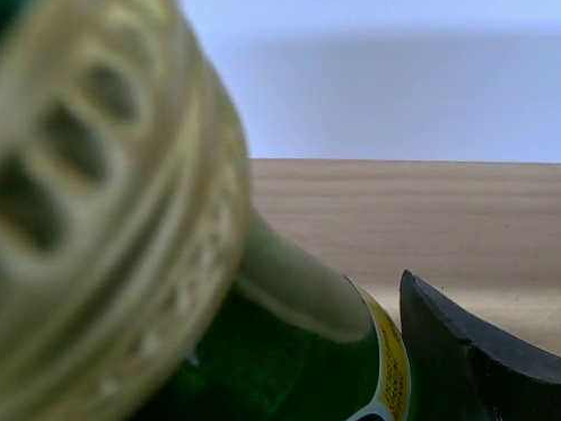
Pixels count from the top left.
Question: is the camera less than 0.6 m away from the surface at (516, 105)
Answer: Yes

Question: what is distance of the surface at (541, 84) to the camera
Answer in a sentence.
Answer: The surface at (541, 84) sits about 0.391 m away.

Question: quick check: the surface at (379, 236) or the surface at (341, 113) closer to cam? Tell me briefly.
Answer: The surface at (379, 236), it seems.

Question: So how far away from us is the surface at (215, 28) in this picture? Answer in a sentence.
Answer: It's roughly 0.389 m from the lens.

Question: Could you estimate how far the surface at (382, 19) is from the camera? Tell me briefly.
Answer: 0.363 m.

